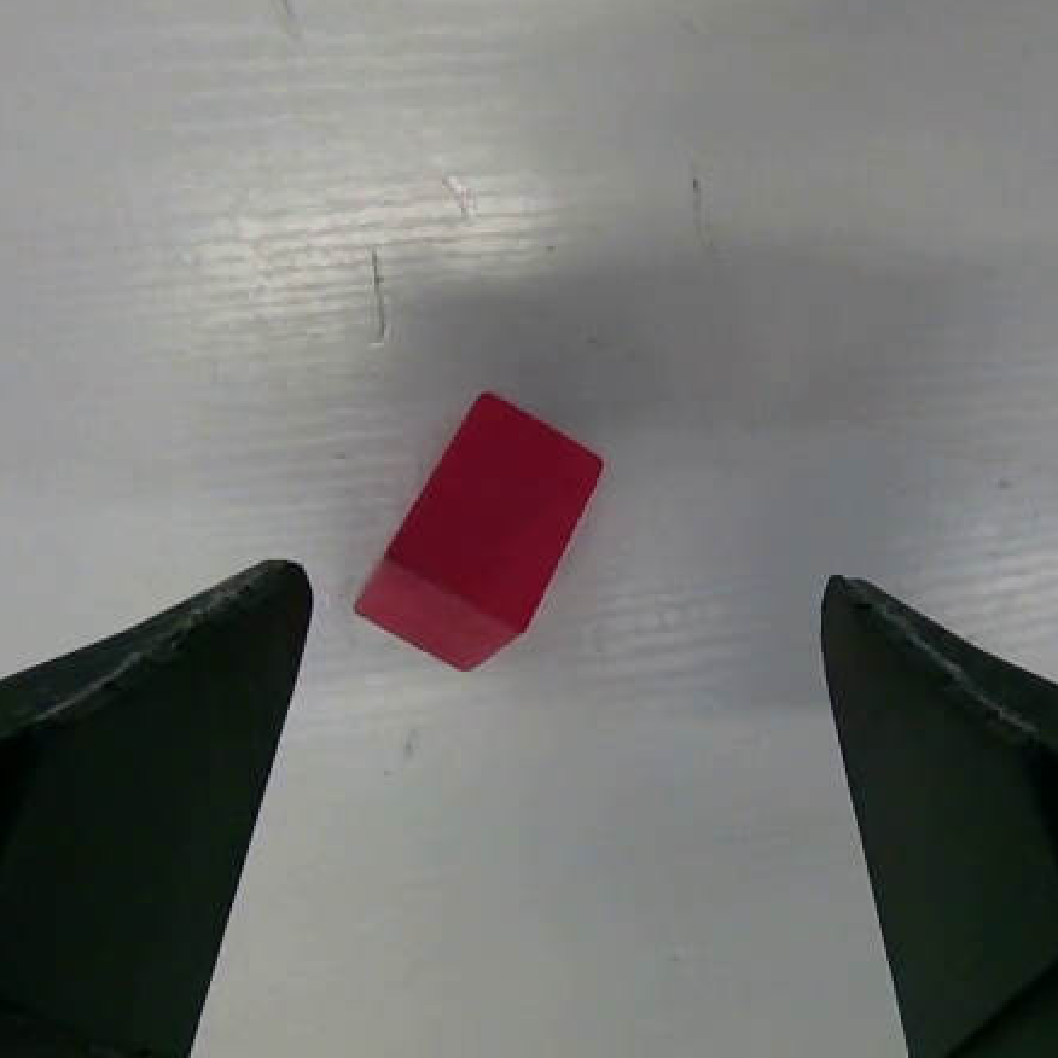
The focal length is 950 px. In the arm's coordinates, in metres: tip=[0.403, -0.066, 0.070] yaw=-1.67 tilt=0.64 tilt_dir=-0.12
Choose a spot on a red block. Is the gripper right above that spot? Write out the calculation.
Red block: at (464, 573)
Spot straight below the gripper: (564, 525)
Offset right in the picture ≈ -0.019 m
Offset up in the picture ≈ -0.006 m
Picture right, in the arm's axes = (cos(yaw), sin(yaw)) = (cos(-1.67), sin(-1.67)) = (-0.099, -0.995)
Picture up, in the arm's axes = (-sin(yaw), cos(yaw)) = (0.995, -0.099)
Move = offset right × picture right + offset up × picture up = -0.019 × (-0.099, -0.995) + (-0.006) × (0.995, -0.099) = (-0.004, 0.019) m
Target = tip + move = (0.403, -0.066) + (-0.004, 0.019) = (0.399, -0.047) m
Distance to move = √((-0.004)² + 0.019²) = 0.019 m
Lined up (within 0.02 m)? 0.019 < 0.02, so yes
